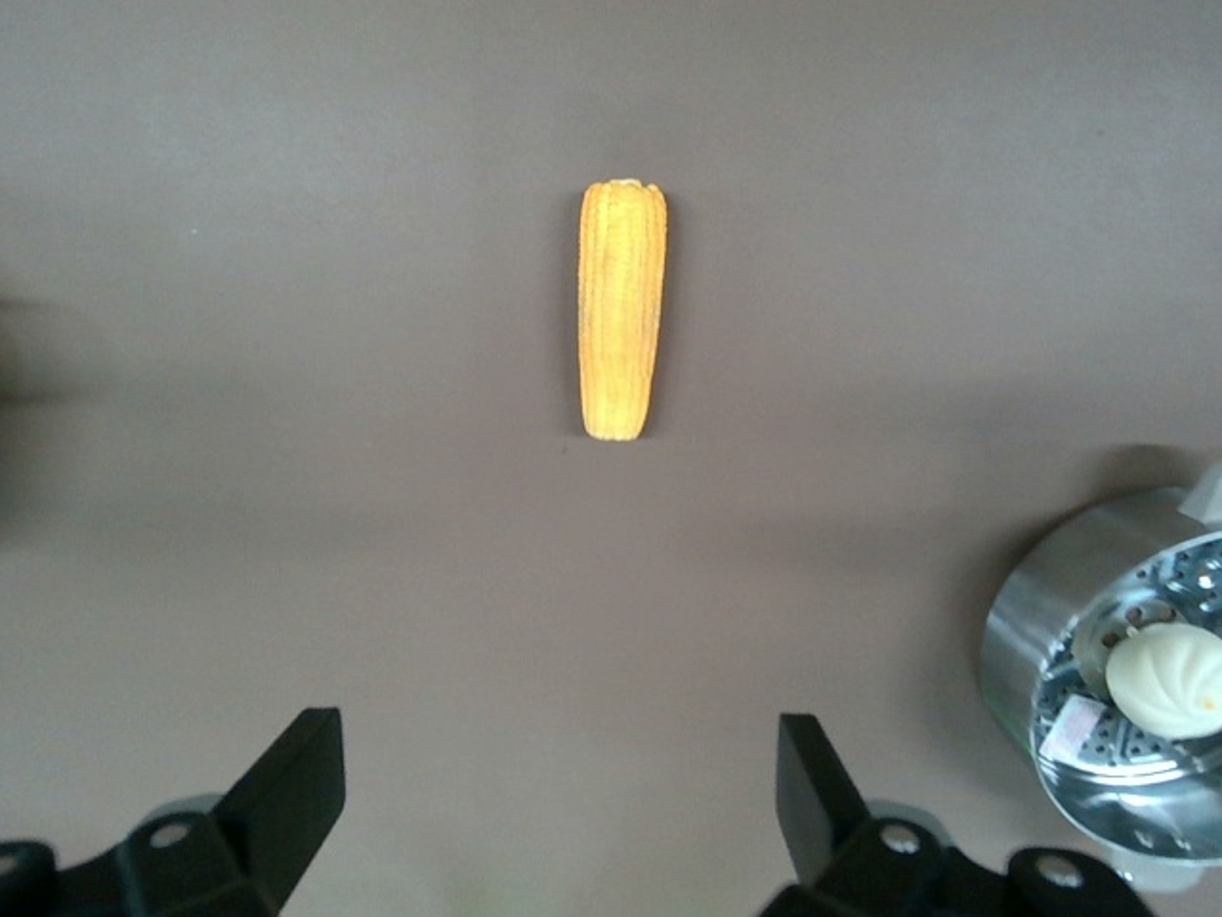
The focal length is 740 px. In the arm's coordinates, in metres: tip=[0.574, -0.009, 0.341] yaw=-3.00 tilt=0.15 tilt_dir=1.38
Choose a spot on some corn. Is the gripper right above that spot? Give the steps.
Corn: pixel (621, 262)
Spot straight below the gripper: (616, 433)
Offset right in the picture ~ 0.004 m
Offset up in the picture ~ 0.102 m
Picture right, in the arm's axes = (cos(yaw), sin(yaw)) = (cos(-3.00), sin(-3.00)) = (-0.990, -0.141)
Picture up, in the arm's axes = (-sin(yaw), cos(yaw)) = (0.141, -0.990)
Move = offset right * picture right + offset up * picture up = 0.004 * (-0.990, -0.141) + 0.102 * (0.141, -0.990) = (0.010, -0.102) m
Target = tip + move = (0.574, -0.009) + (0.010, -0.102) = (0.584, -0.111) m
Distance to move = sqrt(0.010**2 + (-0.102)**2) = 0.102 m
Lined up (within 0.02 m)? 0.102 >= 0.02, so no
